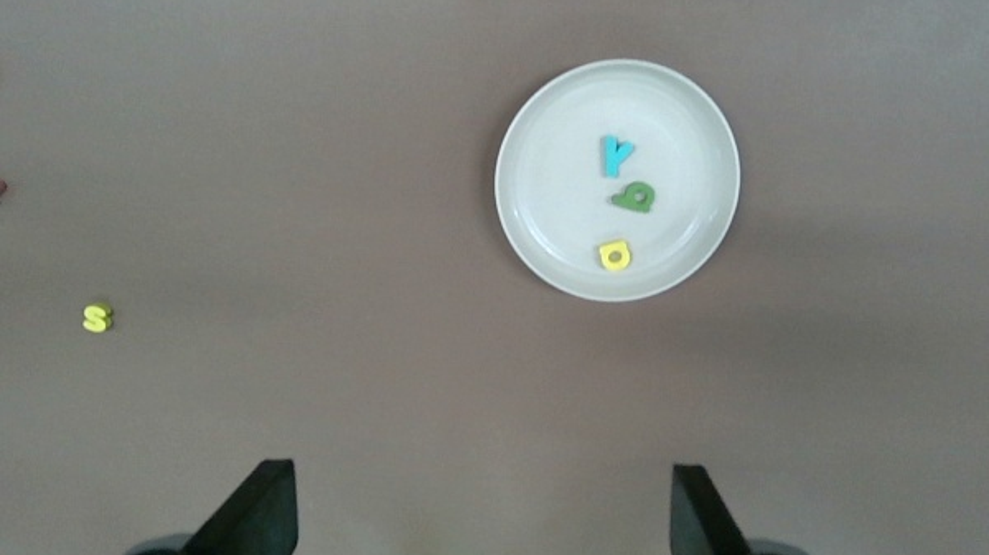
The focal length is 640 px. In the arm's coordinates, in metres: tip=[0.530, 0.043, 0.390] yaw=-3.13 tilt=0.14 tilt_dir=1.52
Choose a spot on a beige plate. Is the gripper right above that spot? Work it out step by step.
Beige plate: pixel (544, 219)
Where the gripper would land: (517, 202)
Gap right in the image ≈ 0.022 m
Gap up in the image ≈ -0.016 m
Image right, in the arm's axes = (cos(yaw), sin(yaw)) = (cos(-3.13), sin(-3.13)) = (-1.000, -0.012)
Image up, in the arm's axes = (-sin(yaw), cos(yaw)) = (0.012, -1.000)
Move = gap right · image right + gap up · image up = 0.022 · (-1.000, -0.012) + (-0.016) · (0.012, -1.000) = (-0.022, 0.016) m
New position = tip + move = (0.530, 0.043) + (-0.022, 0.016) = (0.508, 0.059) m
Distance to move = √((-0.022)² + 0.016²) = 0.027 m
Lined up (within 0.02 m)? 0.027 ≥ 0.02, so no
